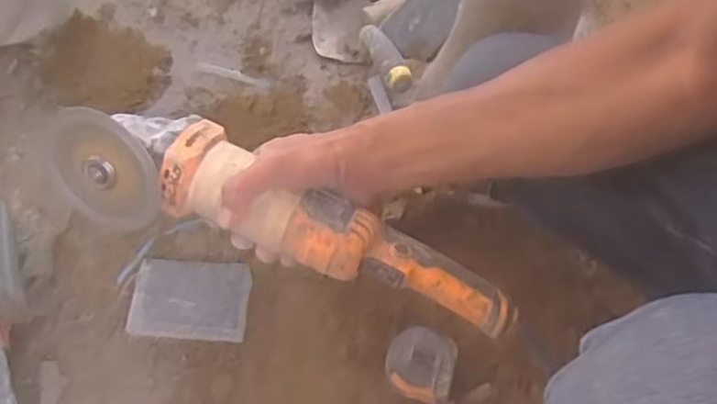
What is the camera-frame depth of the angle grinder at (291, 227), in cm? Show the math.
Opposite edges: (112, 118), (514, 320)
True size across the line of sight ≈ 36.5 cm
Apparent size = sqrt((514 - 112)^2 + (320 - 118)^2) = 450 px
Focal length ≈ 640 px
Distance from the camera = focal length * true size / apparent size = 640 * 36.5 / 450 = 51.9 cm
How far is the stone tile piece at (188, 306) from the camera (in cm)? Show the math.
Opposite edges: (132, 295), (248, 302)
True size across the line of sight ≈ 12.6 cm
Apparent size = sqrt((248 - 132)^2 + (302 - 295)^2) = 116 px
Distance from the camera = focal length * true size / apparent size = 640 * 12.6 / 116 = 69.5 cm
